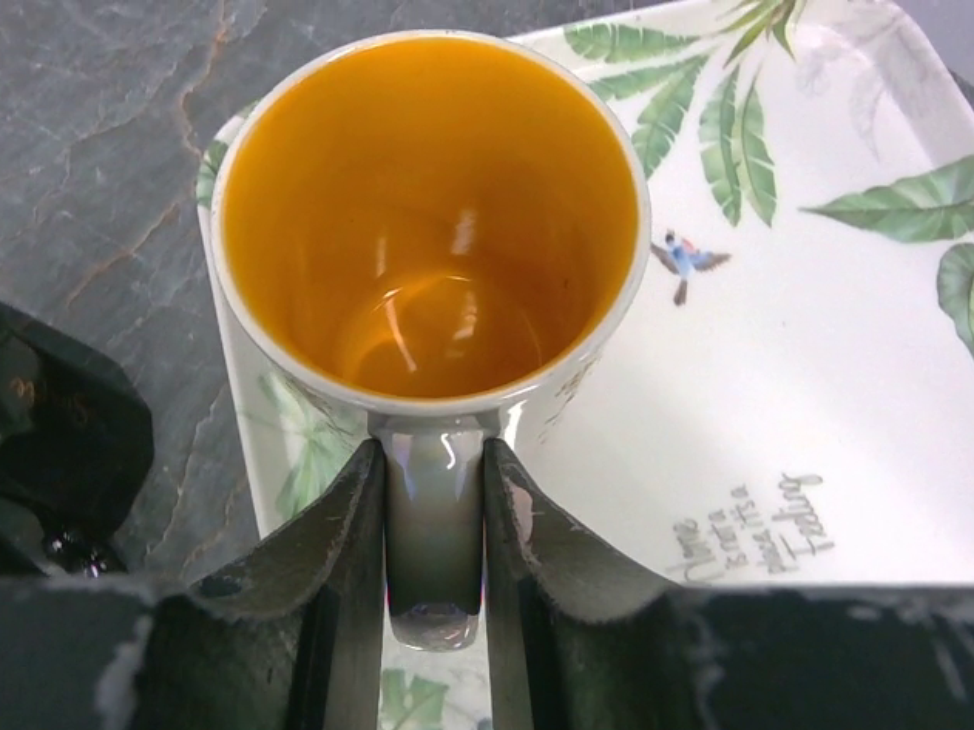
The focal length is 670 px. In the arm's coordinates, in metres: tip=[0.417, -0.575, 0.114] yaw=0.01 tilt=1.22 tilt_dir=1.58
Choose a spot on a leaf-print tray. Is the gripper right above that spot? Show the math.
Leaf-print tray: at (821, 431)
Where the gripper would land: (435, 455)
Offset right in the image: about 0.138 m
Offset up in the image: about 0.028 m
Image right, in the arm's axes = (cos(yaw), sin(yaw)) = (cos(0.01), sin(0.01)) = (1.000, 0.010)
Image up, in the arm's axes = (-sin(yaw), cos(yaw)) = (-0.010, 1.000)
Move = offset right * image right + offset up * image up = 0.138 * (1.000, 0.010) + 0.028 * (-0.010, 1.000) = (0.138, 0.029) m
Goal = tip + move = (0.417, -0.575) + (0.138, 0.029) = (0.555, -0.546) m
Length of the move = sqrt(0.138^2 + 0.029^2) = 0.141 m
Lined up (within 0.02 m)? 0.141 >= 0.02, so no
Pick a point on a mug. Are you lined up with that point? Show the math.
Mug: at (431, 216)
Where the gripper would land: (435, 455)
Offset right in the image: about -0.001 m
Offset up in the image: about 0.066 m
Image right, in the arm's axes = (cos(yaw), sin(yaw)) = (cos(0.01), sin(0.01)) = (1.000, 0.010)
Image up, in the arm's axes = (-sin(yaw), cos(yaw)) = (-0.010, 1.000)
Move = offset right * image right + offset up * image up = -0.001 * (1.000, 0.010) + 0.066 * (-0.010, 1.000) = (-0.002, 0.066) m
Goal = tip + move = (0.417, -0.575) + (-0.002, 0.066) = (0.415, -0.509) m
Length of the move = sqrt((-0.002)^2 + 0.066^2) = 0.066 m
Lined up (within 0.02 m)? 0.066 >= 0.02, so no
